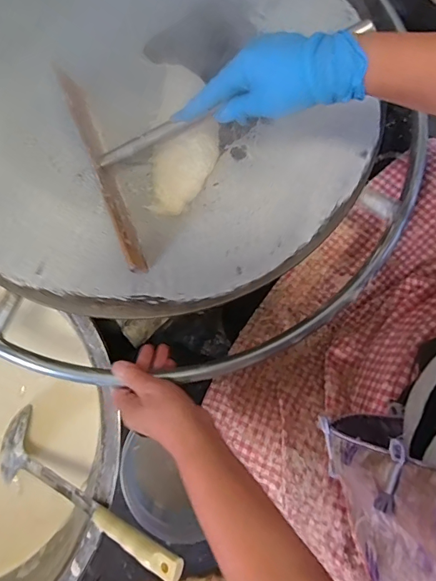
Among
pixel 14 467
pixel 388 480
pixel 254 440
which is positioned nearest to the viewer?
pixel 388 480

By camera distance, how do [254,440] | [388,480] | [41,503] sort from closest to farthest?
1. [388,480]
2. [254,440]
3. [41,503]

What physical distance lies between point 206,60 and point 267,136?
0.12 meters

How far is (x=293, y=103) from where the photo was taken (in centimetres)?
34.3

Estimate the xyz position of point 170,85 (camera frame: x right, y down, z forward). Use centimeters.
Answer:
(-5.6, -24.7, 45.4)

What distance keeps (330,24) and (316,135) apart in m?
0.16

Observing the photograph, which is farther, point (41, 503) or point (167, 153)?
point (41, 503)

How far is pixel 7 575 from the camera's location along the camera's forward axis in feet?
2.14

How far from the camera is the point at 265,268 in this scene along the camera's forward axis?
440mm

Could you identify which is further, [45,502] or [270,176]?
[45,502]

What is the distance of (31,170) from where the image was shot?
0.43 meters

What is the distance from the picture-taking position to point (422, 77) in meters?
0.31

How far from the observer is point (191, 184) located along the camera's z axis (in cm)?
43.5

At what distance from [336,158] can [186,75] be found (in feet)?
0.66

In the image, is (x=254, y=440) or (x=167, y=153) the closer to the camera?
(x=167, y=153)

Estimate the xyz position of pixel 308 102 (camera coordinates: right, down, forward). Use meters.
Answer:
(0.078, -0.164, 0.339)

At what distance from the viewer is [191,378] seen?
46.8 cm

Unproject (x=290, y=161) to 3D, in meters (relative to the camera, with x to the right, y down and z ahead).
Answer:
(0.082, -0.150, 0.455)

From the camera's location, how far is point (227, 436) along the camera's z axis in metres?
0.49

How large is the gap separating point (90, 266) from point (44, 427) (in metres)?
0.40

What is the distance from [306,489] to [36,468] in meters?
0.38

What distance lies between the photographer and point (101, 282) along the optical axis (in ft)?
1.41

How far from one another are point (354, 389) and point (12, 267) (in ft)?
1.29
